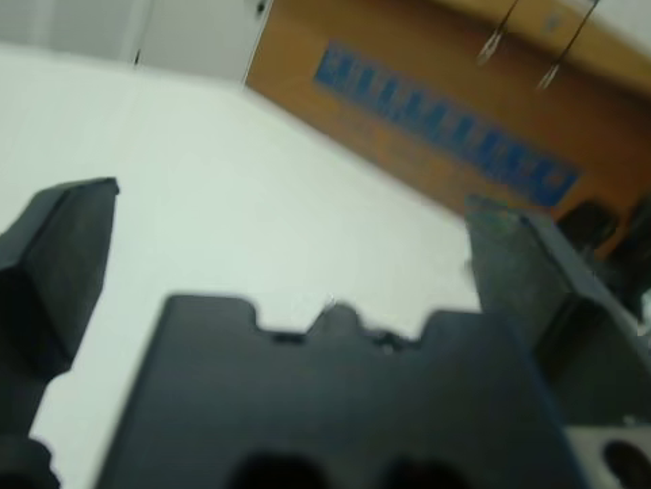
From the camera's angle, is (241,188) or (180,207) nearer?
(180,207)

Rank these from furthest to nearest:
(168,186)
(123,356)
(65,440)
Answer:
(168,186)
(123,356)
(65,440)

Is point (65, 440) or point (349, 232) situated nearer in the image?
point (65, 440)

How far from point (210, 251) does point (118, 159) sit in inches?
5.67

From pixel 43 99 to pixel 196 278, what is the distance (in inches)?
11.09

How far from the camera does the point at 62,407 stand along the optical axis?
0.178 m

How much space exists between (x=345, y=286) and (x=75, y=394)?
9.98 inches

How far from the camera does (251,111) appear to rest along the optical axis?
0.800 metres

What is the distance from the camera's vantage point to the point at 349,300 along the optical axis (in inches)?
14.85

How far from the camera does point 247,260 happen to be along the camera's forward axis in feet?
1.137

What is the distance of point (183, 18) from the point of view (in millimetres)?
2586

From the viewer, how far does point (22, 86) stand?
0.395 meters

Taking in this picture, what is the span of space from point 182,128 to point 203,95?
22.3 cm

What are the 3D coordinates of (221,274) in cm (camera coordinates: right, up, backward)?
(-8.2, -2.3, -31.2)

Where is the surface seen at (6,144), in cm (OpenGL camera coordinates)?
(-25.5, 8.0, -30.6)

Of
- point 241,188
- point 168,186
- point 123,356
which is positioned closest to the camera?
point 123,356

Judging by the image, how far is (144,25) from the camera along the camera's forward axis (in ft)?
8.852

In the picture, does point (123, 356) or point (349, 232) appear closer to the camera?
point (123, 356)

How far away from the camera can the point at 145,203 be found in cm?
33.9

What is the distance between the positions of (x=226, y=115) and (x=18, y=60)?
0.305 meters

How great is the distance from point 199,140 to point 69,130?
17.7 centimetres

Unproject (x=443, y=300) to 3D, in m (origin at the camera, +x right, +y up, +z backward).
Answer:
(0.142, -0.067, -0.490)

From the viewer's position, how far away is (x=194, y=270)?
11.82 inches
